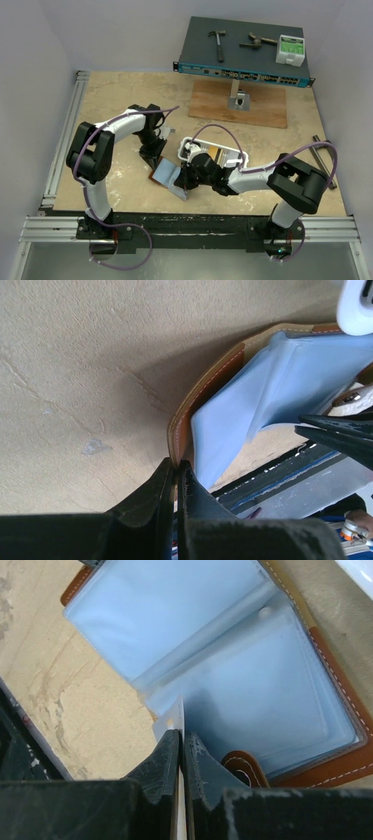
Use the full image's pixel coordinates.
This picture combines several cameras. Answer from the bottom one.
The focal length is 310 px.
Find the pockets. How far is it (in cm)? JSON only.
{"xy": [222, 653], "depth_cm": 14.2}
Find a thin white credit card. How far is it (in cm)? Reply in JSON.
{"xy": [175, 717], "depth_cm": 15.3}
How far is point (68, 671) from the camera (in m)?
0.230
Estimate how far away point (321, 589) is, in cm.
13.0
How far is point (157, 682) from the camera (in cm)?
16.4
